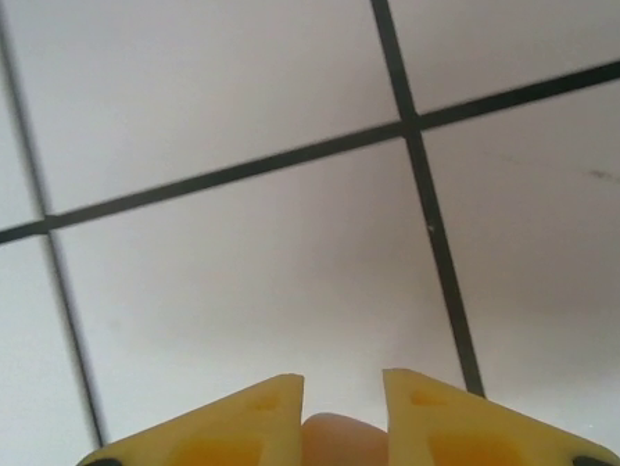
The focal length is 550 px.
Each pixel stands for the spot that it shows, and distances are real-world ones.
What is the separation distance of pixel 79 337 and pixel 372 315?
0.262 feet

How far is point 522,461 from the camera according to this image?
6.6 cm

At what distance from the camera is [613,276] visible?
111 millimetres

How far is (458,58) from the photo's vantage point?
11.4 centimetres

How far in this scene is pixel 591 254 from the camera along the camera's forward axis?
0.366 ft

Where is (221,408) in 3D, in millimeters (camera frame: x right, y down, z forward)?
(-12, 24, 79)

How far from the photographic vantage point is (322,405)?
13.2 cm

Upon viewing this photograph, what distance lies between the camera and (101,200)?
0.143 m

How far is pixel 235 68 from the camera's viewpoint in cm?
12.9

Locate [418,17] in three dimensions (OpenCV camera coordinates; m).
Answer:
(0.024, -0.047, 0.116)

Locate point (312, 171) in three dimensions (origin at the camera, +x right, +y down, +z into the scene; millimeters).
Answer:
(1, -14, 127)

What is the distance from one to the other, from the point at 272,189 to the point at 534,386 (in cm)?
7.3

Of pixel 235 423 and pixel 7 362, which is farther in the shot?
pixel 7 362

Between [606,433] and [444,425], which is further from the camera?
[606,433]

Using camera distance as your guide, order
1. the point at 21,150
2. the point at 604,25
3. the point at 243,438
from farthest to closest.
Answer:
the point at 21,150 > the point at 604,25 > the point at 243,438

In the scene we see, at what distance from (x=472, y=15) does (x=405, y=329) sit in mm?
70

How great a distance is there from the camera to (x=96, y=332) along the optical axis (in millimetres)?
148

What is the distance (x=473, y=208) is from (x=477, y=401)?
0.165 ft

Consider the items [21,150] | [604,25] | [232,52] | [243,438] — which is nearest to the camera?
[243,438]

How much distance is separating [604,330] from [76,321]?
5.08 inches

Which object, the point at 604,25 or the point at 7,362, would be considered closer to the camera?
the point at 604,25

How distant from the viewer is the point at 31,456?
0.522 ft

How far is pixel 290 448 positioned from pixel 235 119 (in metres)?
0.084
